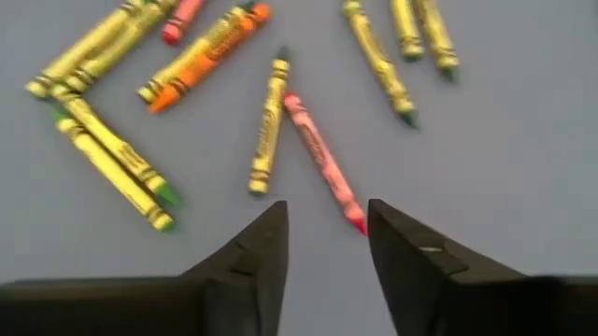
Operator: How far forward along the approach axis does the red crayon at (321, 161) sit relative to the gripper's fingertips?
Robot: Around 6.7 cm forward.
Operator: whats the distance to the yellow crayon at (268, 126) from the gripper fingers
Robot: Close to 8.0 cm.
